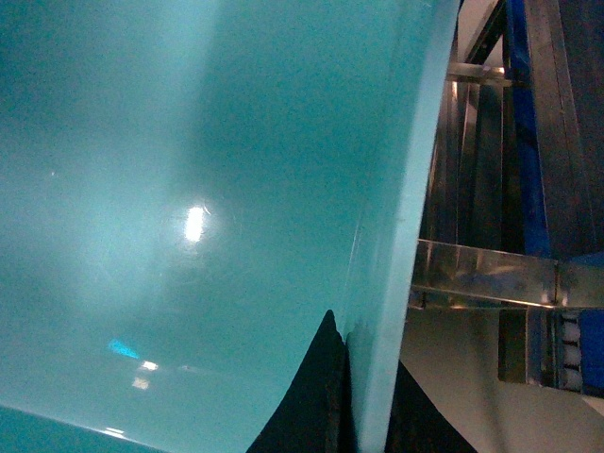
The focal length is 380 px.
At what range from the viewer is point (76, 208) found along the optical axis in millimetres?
168

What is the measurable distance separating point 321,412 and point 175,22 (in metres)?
0.183

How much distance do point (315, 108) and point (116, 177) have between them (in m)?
0.094

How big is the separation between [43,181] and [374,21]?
6.43 inches

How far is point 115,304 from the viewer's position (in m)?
0.163

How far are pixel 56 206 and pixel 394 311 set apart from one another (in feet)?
0.542

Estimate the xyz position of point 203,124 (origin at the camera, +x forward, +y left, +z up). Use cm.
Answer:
(16.9, 4.8, 4.9)

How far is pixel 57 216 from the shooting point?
0.551ft

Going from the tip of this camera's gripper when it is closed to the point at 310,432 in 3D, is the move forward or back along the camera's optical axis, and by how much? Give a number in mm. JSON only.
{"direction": "back", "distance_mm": 39}

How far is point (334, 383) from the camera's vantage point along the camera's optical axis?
7.3 centimetres

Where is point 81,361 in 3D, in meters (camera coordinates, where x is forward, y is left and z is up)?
(0.159, 0.097, -0.055)

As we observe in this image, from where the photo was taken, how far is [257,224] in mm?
161

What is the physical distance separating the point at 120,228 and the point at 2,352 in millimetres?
70

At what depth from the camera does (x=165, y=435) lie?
15.2 cm

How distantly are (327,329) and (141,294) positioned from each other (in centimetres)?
10.8

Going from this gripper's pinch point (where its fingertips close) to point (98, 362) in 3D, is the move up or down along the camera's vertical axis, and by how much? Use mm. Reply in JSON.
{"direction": "down", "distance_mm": 32}

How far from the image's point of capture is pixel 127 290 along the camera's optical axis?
0.163m

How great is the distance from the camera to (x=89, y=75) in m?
0.175

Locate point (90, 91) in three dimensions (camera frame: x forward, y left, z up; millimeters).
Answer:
(174, 102, 66)

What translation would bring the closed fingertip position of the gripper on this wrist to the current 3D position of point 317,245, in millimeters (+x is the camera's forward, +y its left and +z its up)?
(55, 6, 18)

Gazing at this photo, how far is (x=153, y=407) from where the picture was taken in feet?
0.504

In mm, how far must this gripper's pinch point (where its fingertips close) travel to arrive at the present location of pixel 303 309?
53
